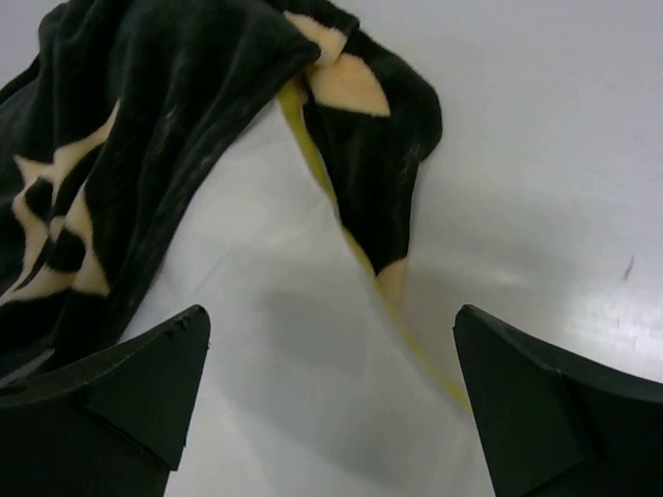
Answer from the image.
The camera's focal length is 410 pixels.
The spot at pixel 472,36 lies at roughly 275 mm from the camera.
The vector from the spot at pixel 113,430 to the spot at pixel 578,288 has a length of 246 mm.
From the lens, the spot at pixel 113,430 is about 83 mm away.
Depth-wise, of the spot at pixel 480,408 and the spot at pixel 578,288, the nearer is the spot at pixel 480,408.
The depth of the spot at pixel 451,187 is 267 mm.
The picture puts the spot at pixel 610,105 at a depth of 239 mm.
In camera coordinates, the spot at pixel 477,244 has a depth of 258 mm.
